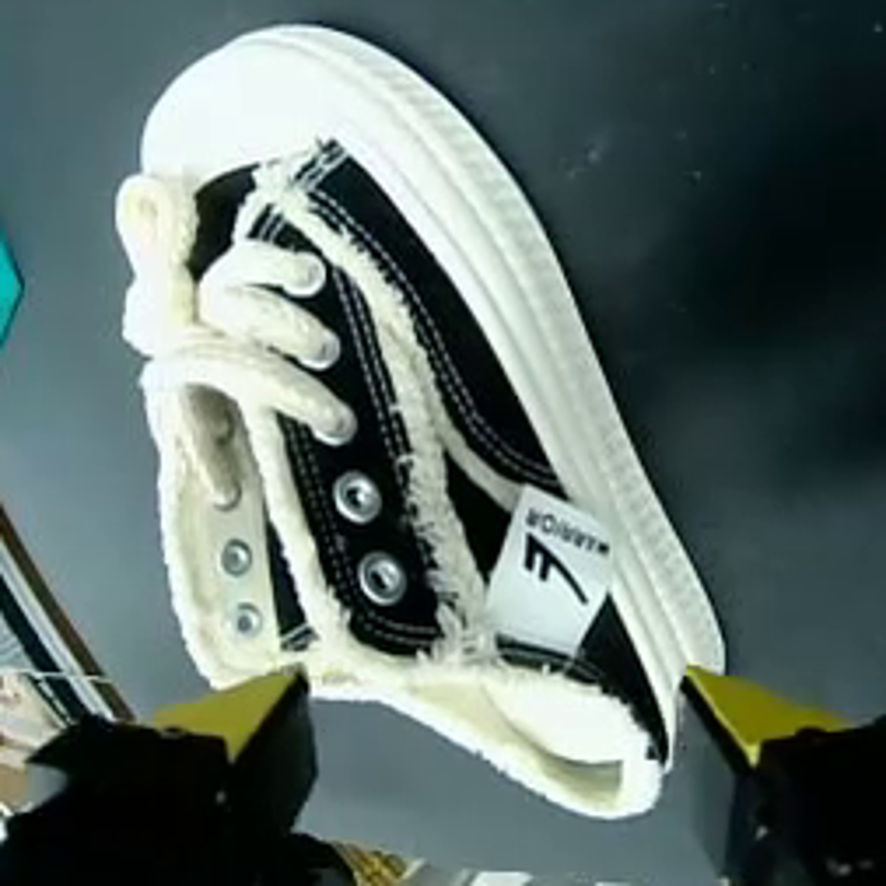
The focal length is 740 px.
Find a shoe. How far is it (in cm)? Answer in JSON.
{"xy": [414, 516], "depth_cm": 16.2}
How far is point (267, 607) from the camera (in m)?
0.190
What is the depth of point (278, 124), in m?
0.170
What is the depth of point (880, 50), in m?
0.130
